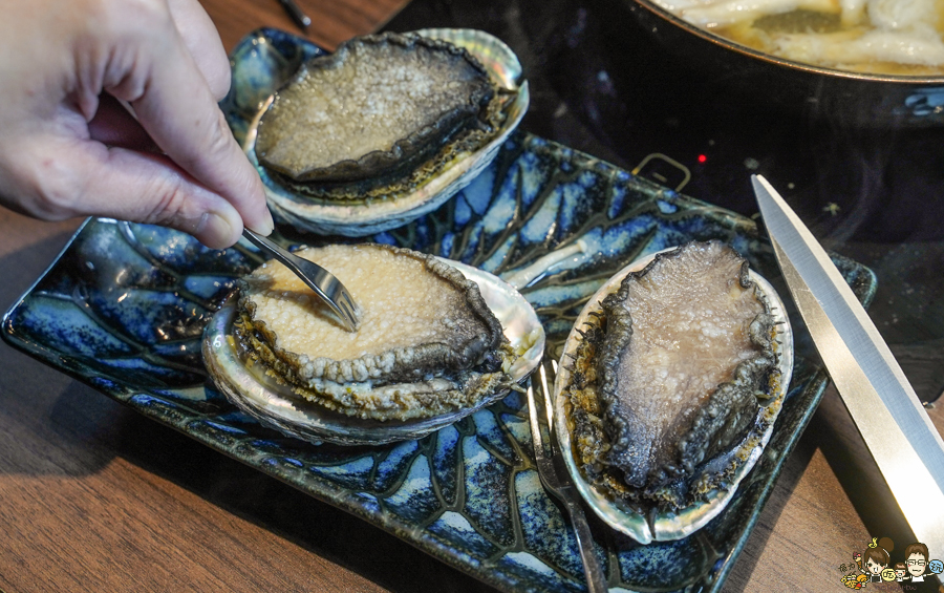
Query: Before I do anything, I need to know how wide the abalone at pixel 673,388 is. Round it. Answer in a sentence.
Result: The abalone at pixel 673,388 measures 7 centimetres across.
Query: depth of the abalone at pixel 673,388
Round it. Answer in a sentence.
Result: The abalone at pixel 673,388 has a depth from the camera of 27 centimetres.
